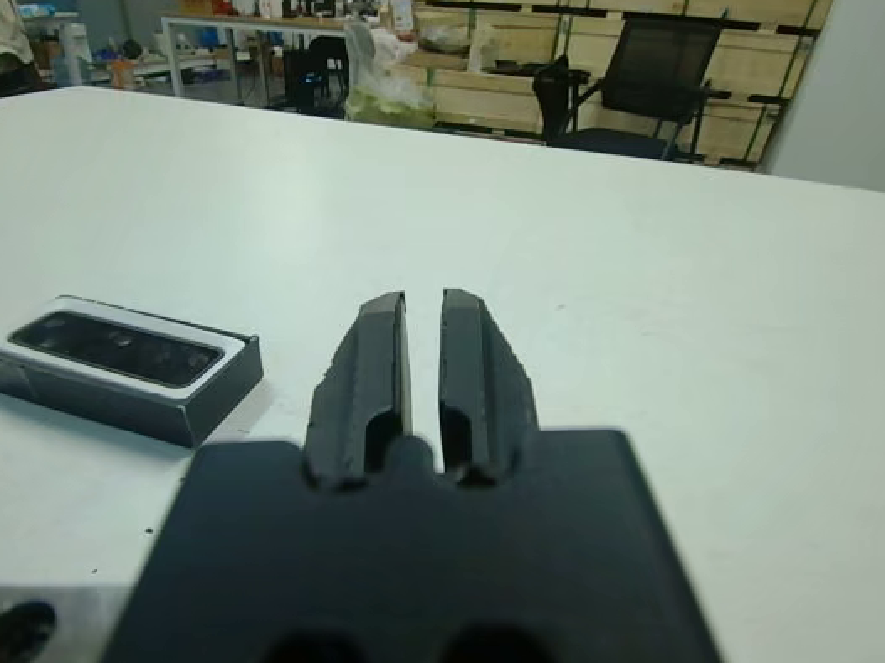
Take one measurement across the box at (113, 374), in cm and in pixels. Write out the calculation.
Actual span ≈ 4.4 cm
Opposite edges: (103, 421), (127, 310)
Span in pixels = √((127 - 103)² + (421 - 310)²) = 114 px
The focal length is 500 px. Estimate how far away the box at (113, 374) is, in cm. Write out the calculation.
Distance = focal length × actual span / span in pixels = 500 × 4.4 / 114 = 19.3 cm
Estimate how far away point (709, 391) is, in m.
0.202
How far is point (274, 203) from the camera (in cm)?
34.6
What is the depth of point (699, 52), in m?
1.987
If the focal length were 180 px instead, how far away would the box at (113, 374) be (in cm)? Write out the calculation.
Distance = focal length × actual span / span in pixels = 180 × 4.4 / 114 = 6.9 cm
